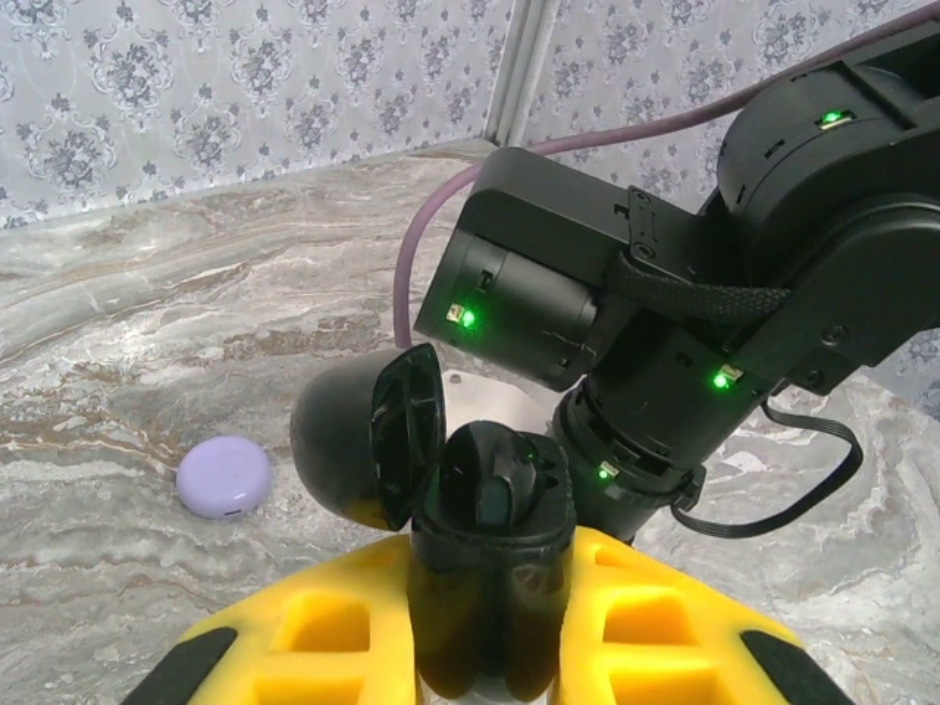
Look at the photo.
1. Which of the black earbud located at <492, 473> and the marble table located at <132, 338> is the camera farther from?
The marble table.
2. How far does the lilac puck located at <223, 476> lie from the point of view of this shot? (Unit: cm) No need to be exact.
32 cm.
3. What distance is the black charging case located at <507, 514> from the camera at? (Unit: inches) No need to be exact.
3 in.
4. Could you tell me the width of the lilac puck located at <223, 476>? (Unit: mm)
50 mm.
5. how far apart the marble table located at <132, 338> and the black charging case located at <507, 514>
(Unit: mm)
408 mm.
